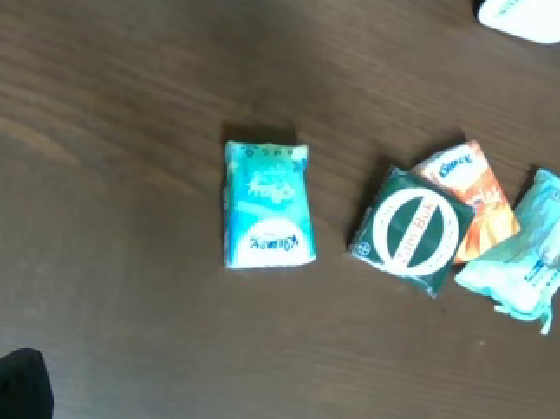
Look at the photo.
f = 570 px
Query: Confirm or deny: the snack bag at (x=269, y=227) is wider than 2 cm.
Result: Yes
Query: From end to end, how long is the snack bag at (x=269, y=227)?
Result: I'd put the snack bag at (x=269, y=227) at 7.2 cm.
Query: Hey, which is nearer the camera, the snack bag at (x=269, y=227) or the orange packet at (x=458, y=170)?
Result: The snack bag, it seems.
Query: How far do you reckon the orange packet at (x=458, y=170) is from the snack bag at (x=269, y=227)?
Result: Around 14.3 cm.
